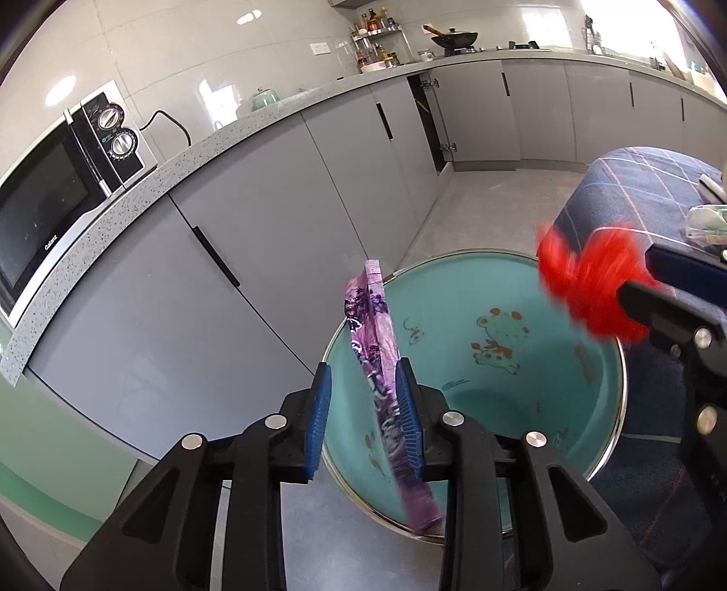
What is the distance between the purple printed wrapper at (380, 378) and the teal trash bin at (500, 337), measured point to point? Reply in plain English.
Close to 19.6 centimetres.
distance from camera to the spot at (211, 417)? Reply in plain English.
Approximately 48.9 centimetres.
How far away does the purple printed wrapper at (380, 378) sit from the point where this was shot? Reply in plain English.
Maybe 14.0 centimetres.
